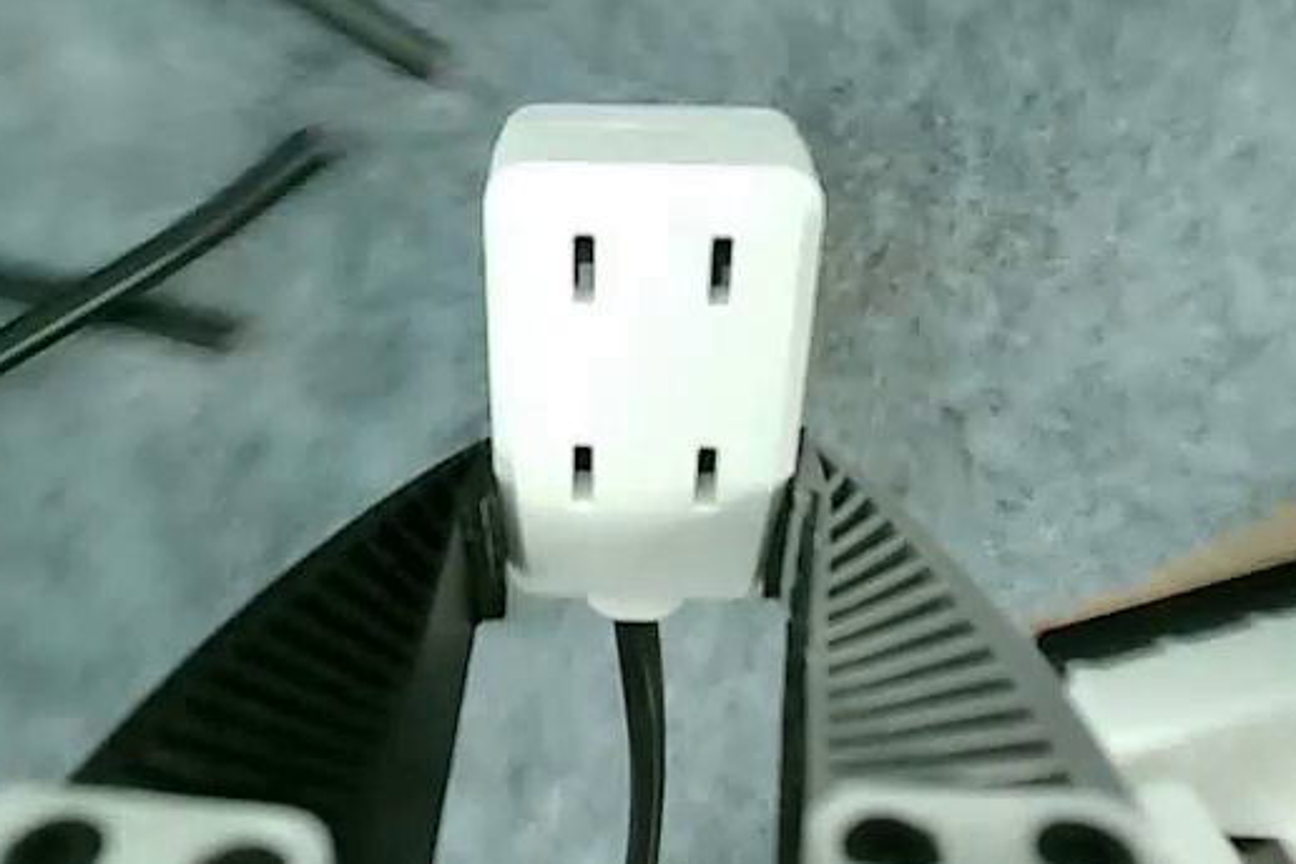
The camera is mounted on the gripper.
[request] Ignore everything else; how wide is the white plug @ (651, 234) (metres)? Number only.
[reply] 0.03
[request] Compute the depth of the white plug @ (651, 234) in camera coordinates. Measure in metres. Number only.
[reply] 0.10
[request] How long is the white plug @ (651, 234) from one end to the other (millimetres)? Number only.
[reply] 56
